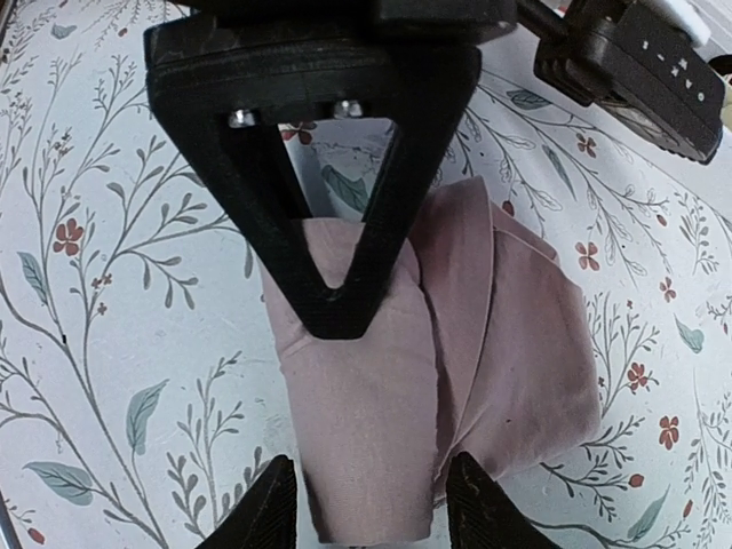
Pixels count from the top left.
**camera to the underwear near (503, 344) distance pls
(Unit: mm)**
Approx. 118 mm.

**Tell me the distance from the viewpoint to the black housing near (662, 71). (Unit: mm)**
Approx. 63 mm.

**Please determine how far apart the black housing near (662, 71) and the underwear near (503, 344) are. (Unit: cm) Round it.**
Approx. 9 cm.

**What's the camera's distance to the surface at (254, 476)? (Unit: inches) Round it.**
Approx. 4 in.

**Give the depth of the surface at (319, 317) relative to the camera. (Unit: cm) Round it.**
Approx. 10 cm.

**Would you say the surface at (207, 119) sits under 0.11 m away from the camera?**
Yes.

